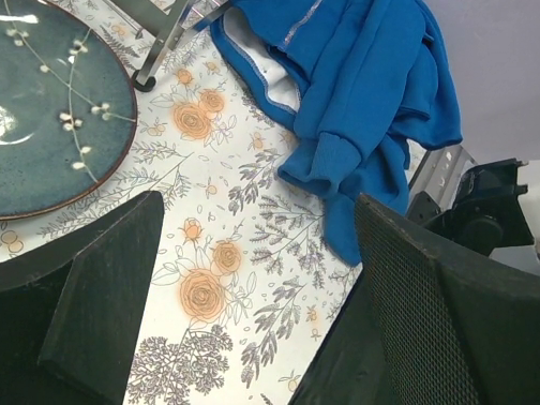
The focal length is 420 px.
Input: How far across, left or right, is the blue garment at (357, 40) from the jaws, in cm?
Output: right 12.2
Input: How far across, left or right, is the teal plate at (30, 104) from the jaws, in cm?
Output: left 17.9
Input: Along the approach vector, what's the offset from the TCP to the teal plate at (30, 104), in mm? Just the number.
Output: 155
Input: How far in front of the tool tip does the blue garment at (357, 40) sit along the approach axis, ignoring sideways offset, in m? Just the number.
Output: 0.364
